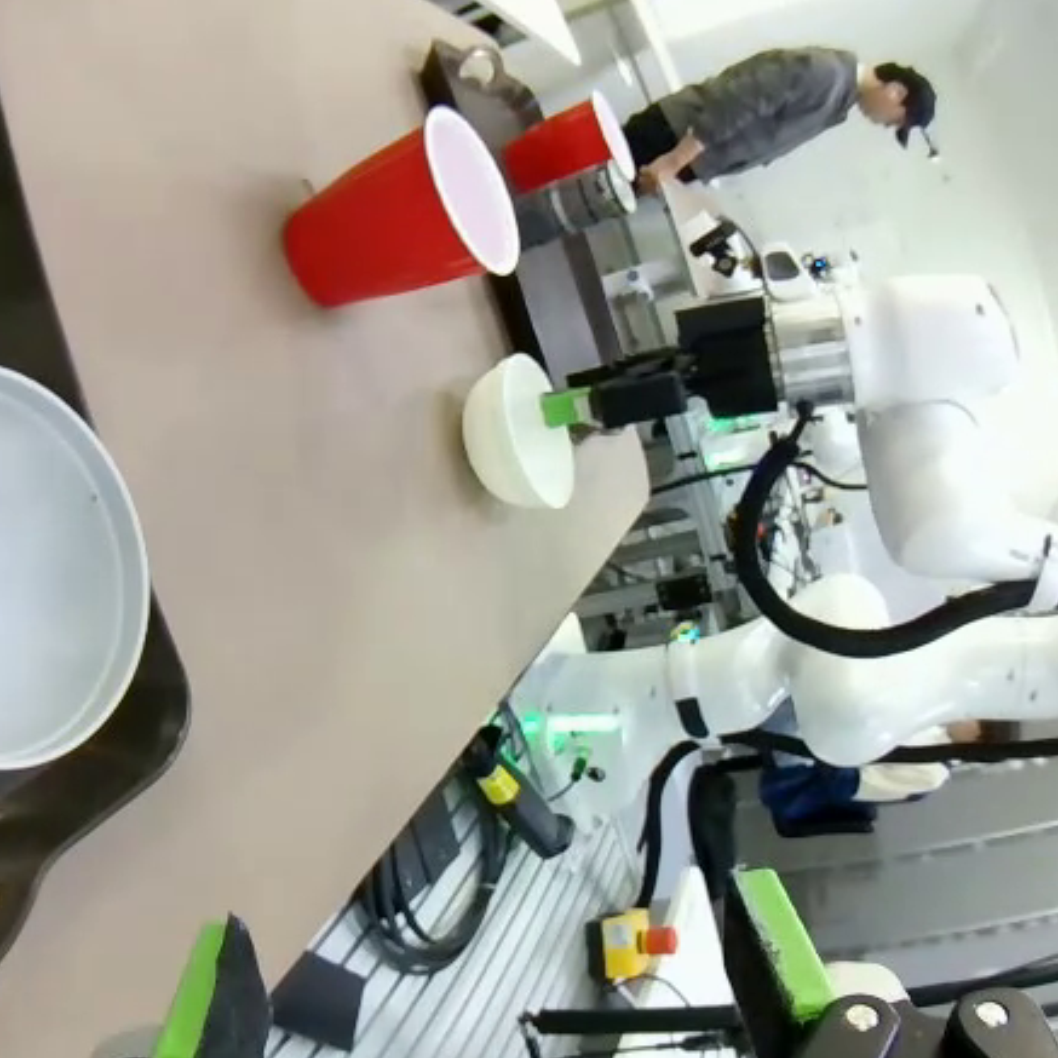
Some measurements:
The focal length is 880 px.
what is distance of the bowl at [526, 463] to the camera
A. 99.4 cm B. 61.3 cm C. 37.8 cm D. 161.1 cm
B.

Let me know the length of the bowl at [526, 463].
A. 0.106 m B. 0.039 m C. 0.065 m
A.

